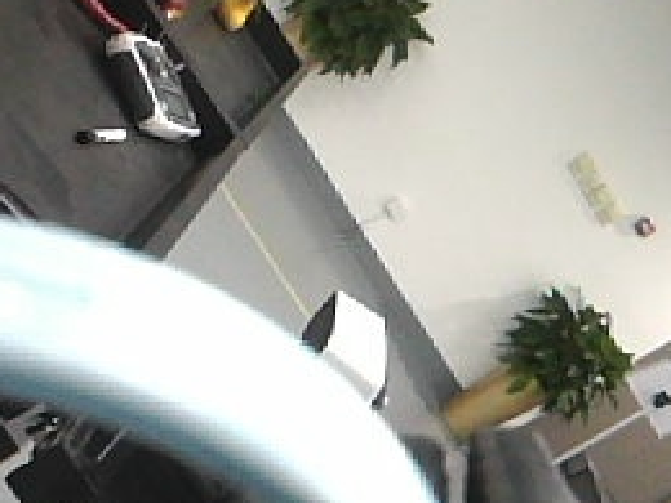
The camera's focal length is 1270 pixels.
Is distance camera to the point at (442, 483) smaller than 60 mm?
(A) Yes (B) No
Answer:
B
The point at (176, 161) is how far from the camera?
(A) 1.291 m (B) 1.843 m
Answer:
B
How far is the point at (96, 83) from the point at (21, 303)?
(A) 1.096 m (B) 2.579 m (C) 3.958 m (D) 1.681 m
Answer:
D
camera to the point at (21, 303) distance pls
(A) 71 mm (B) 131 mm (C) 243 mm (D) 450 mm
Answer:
A
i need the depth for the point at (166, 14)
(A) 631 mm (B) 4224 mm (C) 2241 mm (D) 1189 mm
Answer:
C
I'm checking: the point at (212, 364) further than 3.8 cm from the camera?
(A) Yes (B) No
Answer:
A
